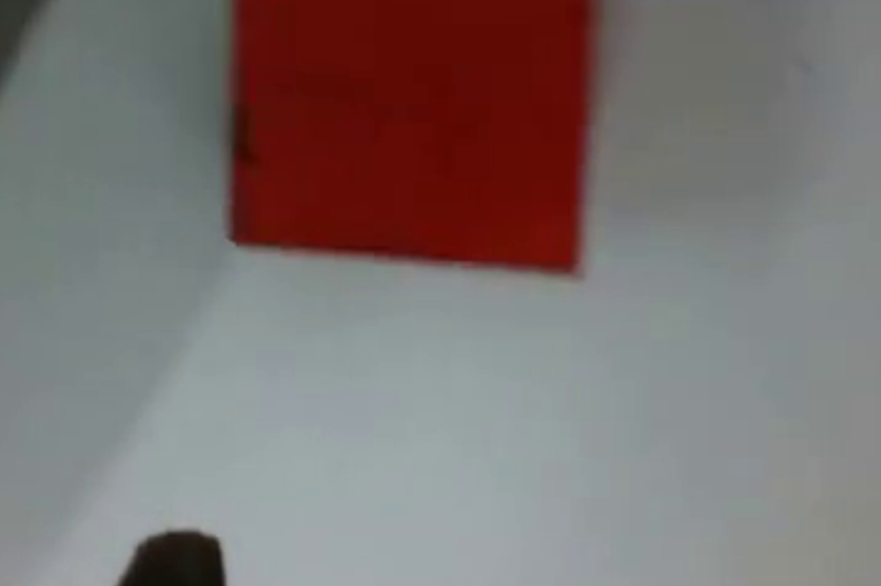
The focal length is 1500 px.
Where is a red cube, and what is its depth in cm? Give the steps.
Position in the image: (412, 20)
Endpoints: (234, 65), (588, 81)
Size in pixels = √((588 - 234)² + (81 - 65)²) = 354 px
Real size ≈ 4.6 cm
Depth = focal length · real size / size in pixels = 1500 · 4.6 / 354 = 19.5 cm
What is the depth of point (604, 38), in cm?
24.0
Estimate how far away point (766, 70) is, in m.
0.237
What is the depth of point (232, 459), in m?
0.253
